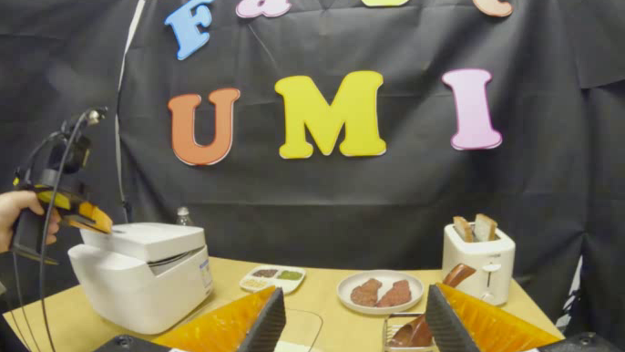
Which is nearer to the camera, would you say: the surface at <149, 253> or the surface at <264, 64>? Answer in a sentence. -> The surface at <149, 253> and the surface at <264, 64> differ in depth, and the closer of them is the surface at <149, 253>.
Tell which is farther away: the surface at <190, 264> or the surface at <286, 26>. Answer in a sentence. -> Between the surface at <190, 264> and the surface at <286, 26>, the one lying at greater depth is the surface at <286, 26>.
